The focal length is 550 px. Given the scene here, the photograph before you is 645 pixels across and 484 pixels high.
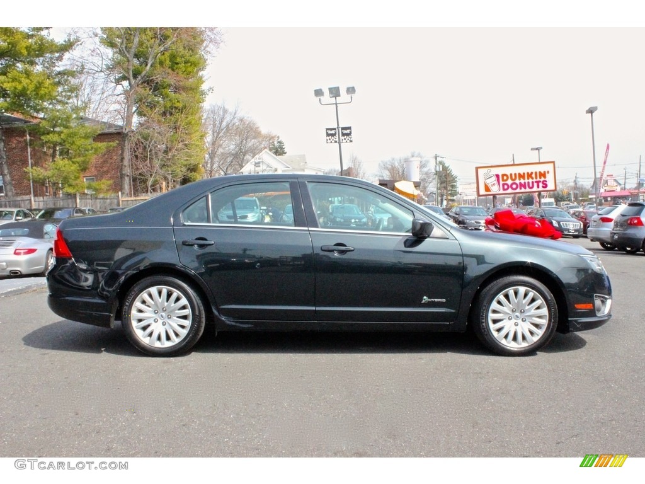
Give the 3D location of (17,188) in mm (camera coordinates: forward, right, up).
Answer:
(36500, -20224, 3576)

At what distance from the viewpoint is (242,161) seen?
54250 millimetres

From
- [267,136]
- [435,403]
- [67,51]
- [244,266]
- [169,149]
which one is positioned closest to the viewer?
[435,403]

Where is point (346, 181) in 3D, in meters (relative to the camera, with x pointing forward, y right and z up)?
(5.05, 0.22, 0.56)

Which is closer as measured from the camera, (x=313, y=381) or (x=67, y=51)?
(x=313, y=381)

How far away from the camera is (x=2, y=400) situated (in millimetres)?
3984

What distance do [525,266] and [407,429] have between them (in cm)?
212

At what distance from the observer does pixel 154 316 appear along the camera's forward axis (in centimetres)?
486

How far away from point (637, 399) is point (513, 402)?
2.88 ft

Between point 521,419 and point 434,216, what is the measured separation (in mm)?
1959

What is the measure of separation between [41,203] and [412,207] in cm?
3073

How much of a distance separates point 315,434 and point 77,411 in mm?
1687

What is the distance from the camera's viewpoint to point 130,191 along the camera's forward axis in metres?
32.6

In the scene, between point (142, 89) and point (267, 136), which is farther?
point (267, 136)

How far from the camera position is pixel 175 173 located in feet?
112

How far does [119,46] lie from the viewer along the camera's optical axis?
97.9 ft

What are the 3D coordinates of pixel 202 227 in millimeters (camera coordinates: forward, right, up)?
(4910, -1072, 127)

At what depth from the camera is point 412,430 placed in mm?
3473

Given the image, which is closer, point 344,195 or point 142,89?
point 344,195

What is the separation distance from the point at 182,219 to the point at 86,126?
2543 cm

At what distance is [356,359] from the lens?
4875 mm

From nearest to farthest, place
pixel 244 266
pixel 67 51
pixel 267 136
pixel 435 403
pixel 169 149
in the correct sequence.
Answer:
pixel 435 403 → pixel 244 266 → pixel 67 51 → pixel 169 149 → pixel 267 136

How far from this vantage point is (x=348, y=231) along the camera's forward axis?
4840 millimetres
